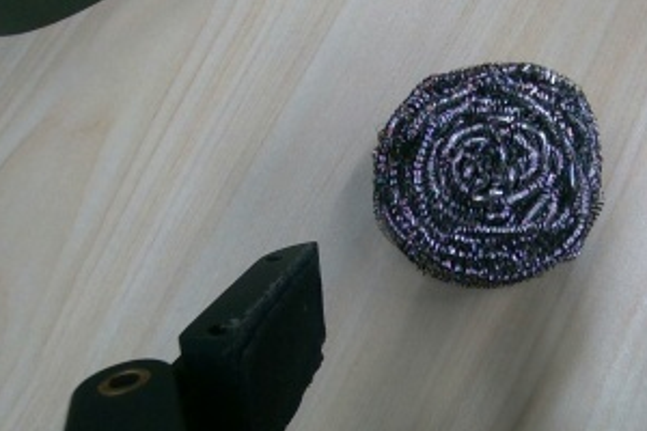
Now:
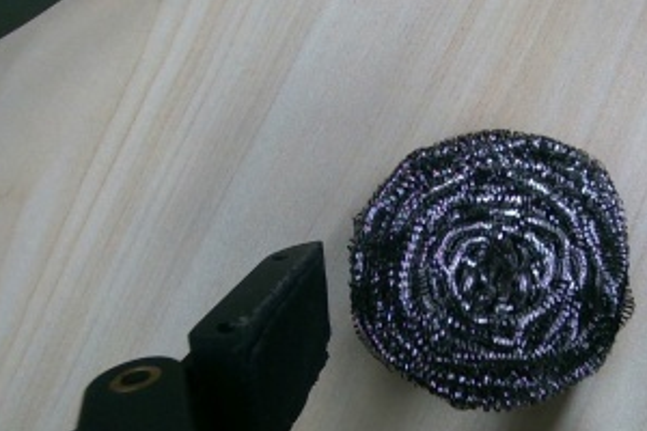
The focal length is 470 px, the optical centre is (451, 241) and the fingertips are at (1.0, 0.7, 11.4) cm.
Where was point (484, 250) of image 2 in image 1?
[482, 147]
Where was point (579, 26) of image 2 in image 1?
out of view
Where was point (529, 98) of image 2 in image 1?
[528, 56]
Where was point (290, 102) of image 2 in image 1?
[327, 57]
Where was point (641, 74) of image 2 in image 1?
[625, 39]
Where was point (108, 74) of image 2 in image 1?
[180, 32]
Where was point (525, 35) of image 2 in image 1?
[526, 6]
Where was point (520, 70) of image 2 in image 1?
[521, 34]
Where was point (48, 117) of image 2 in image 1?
[130, 65]
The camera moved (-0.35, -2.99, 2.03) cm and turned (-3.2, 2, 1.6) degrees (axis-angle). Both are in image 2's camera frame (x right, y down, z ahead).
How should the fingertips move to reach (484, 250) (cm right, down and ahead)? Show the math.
In image 1: (482, 147)
Lens distortion: small
Corrected for the turn = (482, 147) rotated by (3.2, -2, -1.6) degrees = (463, 119)
Disparity in y = 119 − 250 = -131 px
Pixels from centre = 119 − 241 = -122 px
Depth = (focal length × move down − pixels from centre × move ahead) / disparity = (470 × (-2.99) − (-122) × 2.03) / (-131) = (-1405.3 − (-247.66)) / (-131) = -1157.64 / (-131) = 8.8 cm
Right of the camera = (x − centre x) × depth / focal length = (484 − 451) × 8.8 / 470 = 0.6 cm
Down from the camera = (y − centre y) × depth / focal length = (250 − 241) × 8.8 / 470 = 0.2 cm
Offset = (right, down, depth) − fingertips = (0.6, 0.2, 8.8) − (1.0, 0.7, 11.4) = (-0.4, -0.5, -2.6) cm
If I closed now, would that point be between the fingertips? maybe
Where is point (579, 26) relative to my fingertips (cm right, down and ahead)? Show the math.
In image 1: out of view, so can't triangulate
Depth by eye ≈ 13.2 cm
Right of the camera = (x − centre x) × depth / focal length = (579 − 451) × 13.2 / 470 = 3.6 cm
Down from the camera = (y − centre y) × depth / focal length = (26 − 241) × 13.2 / 470 = -6.0 cm
Offset = (right, down, depth) − fingertips = (3.6, -6.0, 13.2) − (1.0, 0.7, 11.4) = (2.6, -6.7, 1.8) cm
If I closed now, would that point be between the fingertips? no
